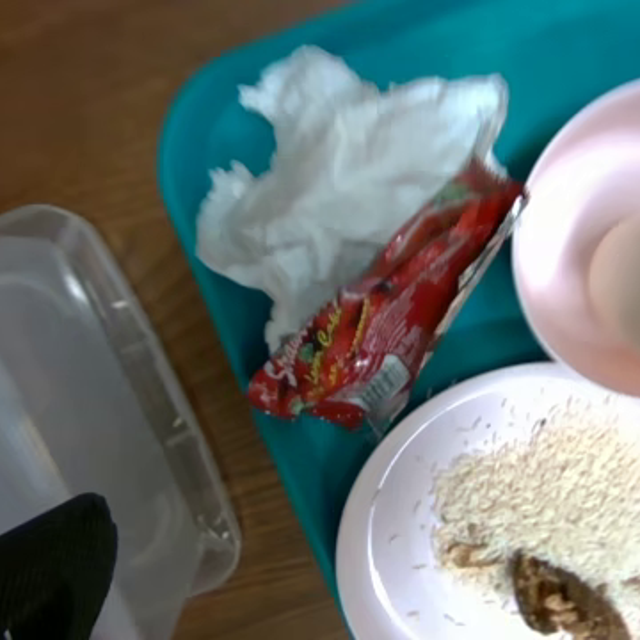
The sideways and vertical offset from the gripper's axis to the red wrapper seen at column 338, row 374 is 0.02 meters left and 0.05 meters down.
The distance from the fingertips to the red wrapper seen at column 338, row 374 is 0.14 meters.
